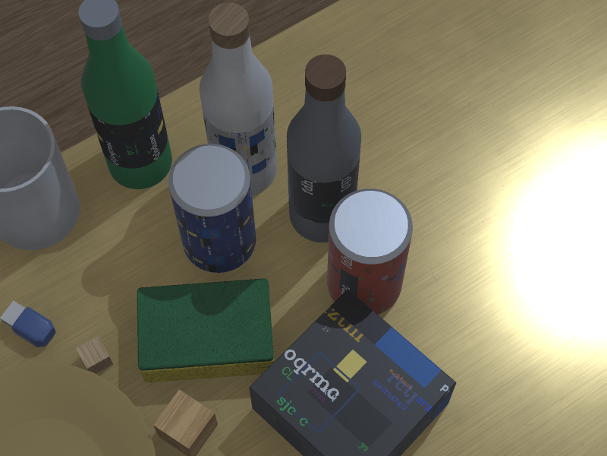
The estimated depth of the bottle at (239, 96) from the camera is 90 cm.
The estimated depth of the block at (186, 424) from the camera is 91 cm.
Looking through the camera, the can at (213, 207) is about 90 cm away.
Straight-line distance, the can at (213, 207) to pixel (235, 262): 11 cm.
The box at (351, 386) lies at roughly 90 cm from the camera.
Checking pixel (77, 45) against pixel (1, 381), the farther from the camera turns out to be pixel (77, 45).
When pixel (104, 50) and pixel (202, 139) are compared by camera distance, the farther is pixel (202, 139).
